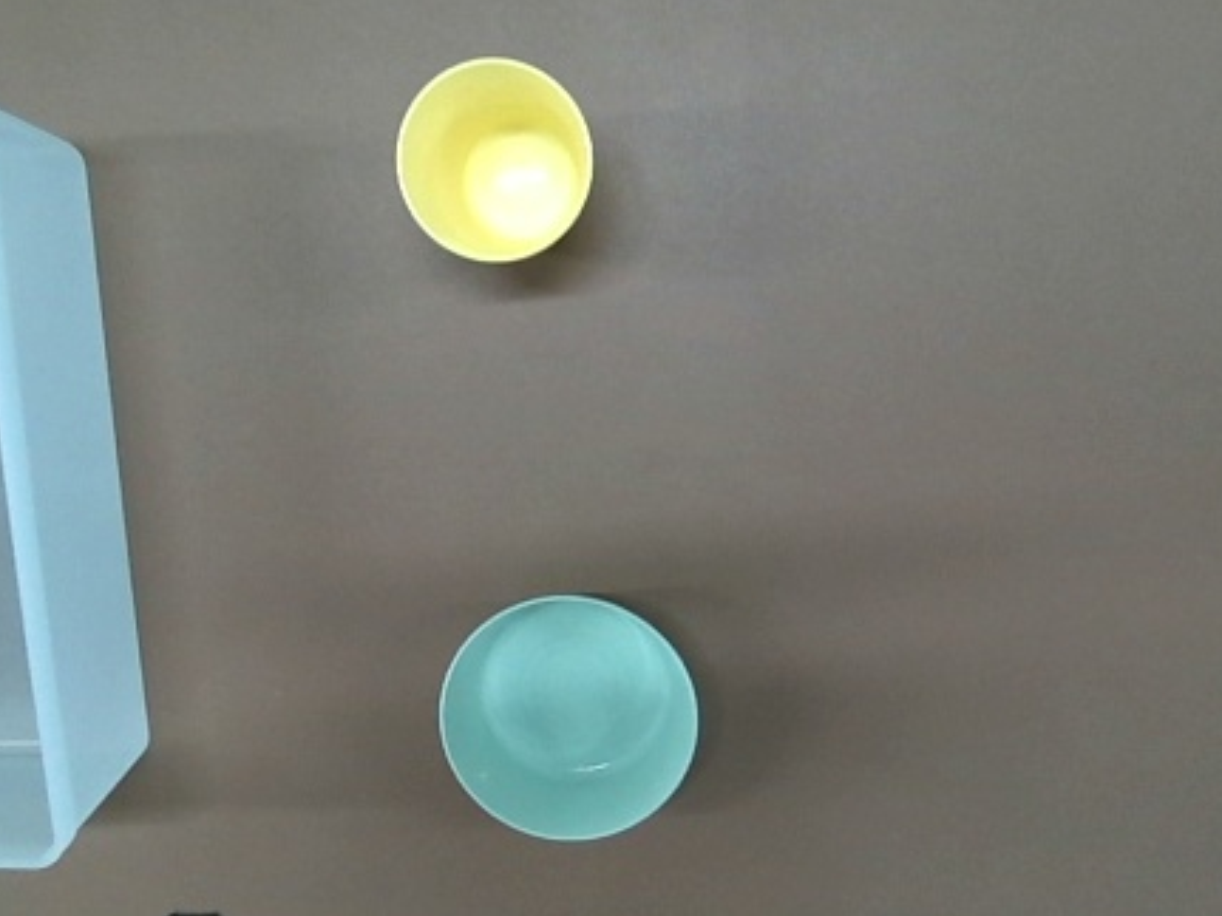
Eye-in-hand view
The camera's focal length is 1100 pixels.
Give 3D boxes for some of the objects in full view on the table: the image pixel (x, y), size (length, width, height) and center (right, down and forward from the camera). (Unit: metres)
1. yellow cup: [494, 160], [0.081, 0.078, 0.044], [-0.049, -0.129, 0.493] m
2. teal bowl: [571, 718], [0.118, 0.115, 0.032], [-0.022, 0.128, 0.539] m

